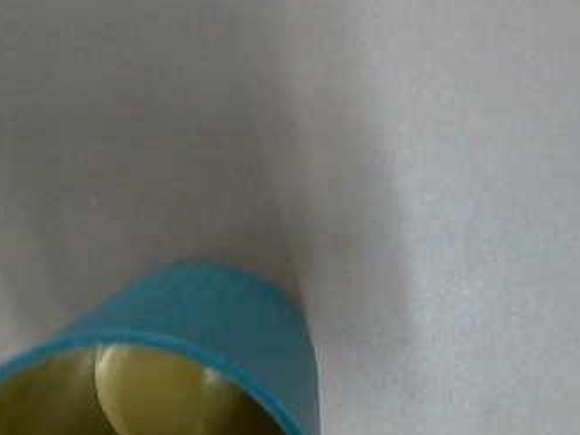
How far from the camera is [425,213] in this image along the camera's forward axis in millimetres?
217

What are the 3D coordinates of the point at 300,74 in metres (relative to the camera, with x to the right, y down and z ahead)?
(0.004, -0.044, 0.215)

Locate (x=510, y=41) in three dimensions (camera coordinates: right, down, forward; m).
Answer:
(0.069, -0.055, 0.210)

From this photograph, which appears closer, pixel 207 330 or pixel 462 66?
pixel 207 330

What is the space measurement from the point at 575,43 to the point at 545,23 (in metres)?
0.011

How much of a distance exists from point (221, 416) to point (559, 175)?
134 millimetres

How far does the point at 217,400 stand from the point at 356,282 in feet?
0.193

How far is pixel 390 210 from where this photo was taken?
0.217 meters

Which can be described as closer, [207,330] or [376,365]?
[207,330]

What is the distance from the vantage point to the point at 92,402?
0.700 feet

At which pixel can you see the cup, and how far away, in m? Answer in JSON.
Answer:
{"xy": [212, 339], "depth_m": 0.157}

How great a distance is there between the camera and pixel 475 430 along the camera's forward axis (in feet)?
0.732

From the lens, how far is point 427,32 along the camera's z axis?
21.1cm

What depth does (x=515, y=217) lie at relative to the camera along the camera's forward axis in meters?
0.216

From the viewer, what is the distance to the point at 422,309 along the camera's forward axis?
0.220 meters

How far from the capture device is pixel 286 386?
0.162 metres

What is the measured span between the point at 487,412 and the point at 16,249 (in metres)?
0.163
